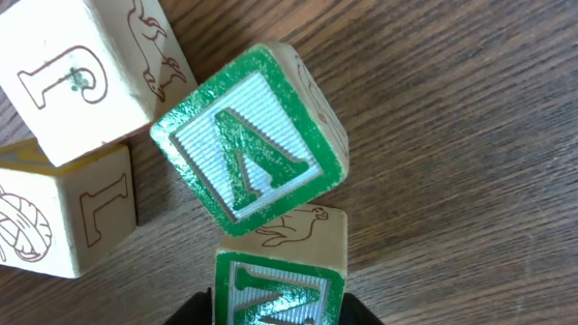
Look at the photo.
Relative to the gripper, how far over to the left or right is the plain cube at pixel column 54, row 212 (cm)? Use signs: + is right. -5.3
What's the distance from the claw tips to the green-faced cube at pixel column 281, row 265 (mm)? 27
